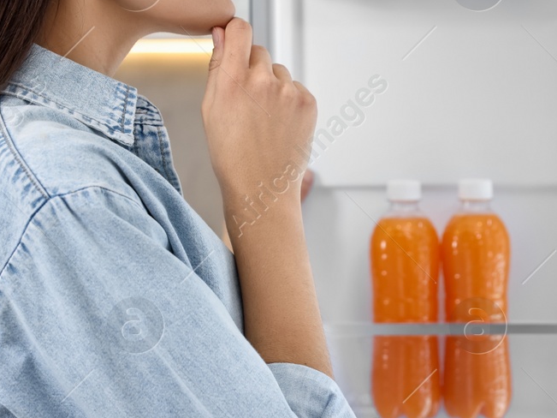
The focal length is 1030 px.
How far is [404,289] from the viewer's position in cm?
121

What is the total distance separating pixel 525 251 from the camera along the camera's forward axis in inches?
49.0

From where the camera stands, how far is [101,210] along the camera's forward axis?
1.77ft

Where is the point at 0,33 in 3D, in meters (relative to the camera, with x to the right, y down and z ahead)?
(-0.17, -0.11, 0.63)

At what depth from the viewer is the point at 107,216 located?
1.77 feet

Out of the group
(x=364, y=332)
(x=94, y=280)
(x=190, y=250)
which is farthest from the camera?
(x=364, y=332)

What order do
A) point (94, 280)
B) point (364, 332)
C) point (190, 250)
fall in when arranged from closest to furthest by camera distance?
point (94, 280)
point (190, 250)
point (364, 332)

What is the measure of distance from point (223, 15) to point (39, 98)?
0.15m

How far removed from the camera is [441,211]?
4.10ft

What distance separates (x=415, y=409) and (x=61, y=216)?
77 centimetres

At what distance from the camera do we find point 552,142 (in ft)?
4.05

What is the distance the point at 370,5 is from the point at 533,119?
242 mm

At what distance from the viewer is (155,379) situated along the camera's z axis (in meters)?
0.54

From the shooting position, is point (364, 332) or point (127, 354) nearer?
point (127, 354)

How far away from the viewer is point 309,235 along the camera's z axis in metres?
1.25

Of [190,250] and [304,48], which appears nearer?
[190,250]

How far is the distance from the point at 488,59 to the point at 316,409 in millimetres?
722

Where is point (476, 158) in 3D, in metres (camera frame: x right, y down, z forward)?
(0.24, -0.06, 1.25)

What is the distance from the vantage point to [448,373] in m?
1.23

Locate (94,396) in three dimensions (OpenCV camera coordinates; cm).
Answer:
(-9, 10, 54)

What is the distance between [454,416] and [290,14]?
0.52 metres

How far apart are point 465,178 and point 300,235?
0.59m

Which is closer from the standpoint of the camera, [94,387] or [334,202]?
[94,387]
